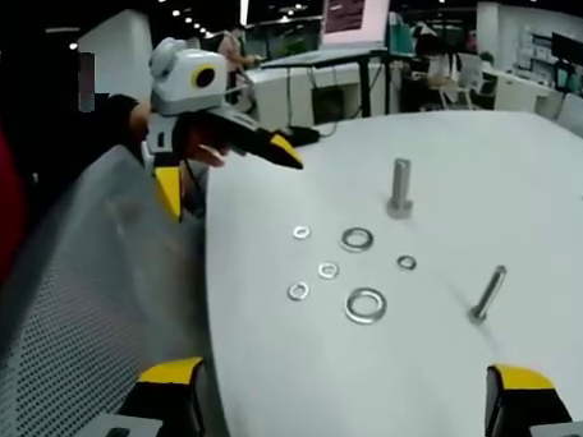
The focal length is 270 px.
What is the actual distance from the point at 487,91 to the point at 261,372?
12.230ft

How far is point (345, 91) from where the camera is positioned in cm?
215.1

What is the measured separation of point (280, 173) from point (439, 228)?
26.2 centimetres

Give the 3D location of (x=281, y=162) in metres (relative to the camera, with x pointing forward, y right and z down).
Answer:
(0.296, -0.012, -0.061)

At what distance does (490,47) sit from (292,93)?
327.9 cm

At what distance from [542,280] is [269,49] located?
180.94 inches

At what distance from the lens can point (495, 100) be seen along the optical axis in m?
2.469

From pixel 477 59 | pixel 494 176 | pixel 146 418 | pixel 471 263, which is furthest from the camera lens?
pixel 477 59

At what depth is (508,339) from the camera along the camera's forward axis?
14.8 cm

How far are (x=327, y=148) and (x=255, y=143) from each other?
233mm

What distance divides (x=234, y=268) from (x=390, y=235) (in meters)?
0.169

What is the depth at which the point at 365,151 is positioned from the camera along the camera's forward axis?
1.511 feet

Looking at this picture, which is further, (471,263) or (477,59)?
(477,59)

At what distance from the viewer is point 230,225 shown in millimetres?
344

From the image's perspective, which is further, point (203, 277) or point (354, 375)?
point (203, 277)

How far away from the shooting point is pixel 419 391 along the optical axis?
14.1 centimetres

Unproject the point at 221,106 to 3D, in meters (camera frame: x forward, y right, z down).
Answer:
(0.292, -0.084, -0.131)

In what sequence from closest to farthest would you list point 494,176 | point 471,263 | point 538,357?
point 538,357 → point 471,263 → point 494,176

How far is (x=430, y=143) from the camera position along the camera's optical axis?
462 millimetres

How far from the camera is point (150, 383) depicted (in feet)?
0.254

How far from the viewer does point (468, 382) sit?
0.134m

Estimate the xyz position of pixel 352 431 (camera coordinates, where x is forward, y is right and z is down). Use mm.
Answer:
(131, 34, 135)

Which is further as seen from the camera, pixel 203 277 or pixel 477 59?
pixel 477 59
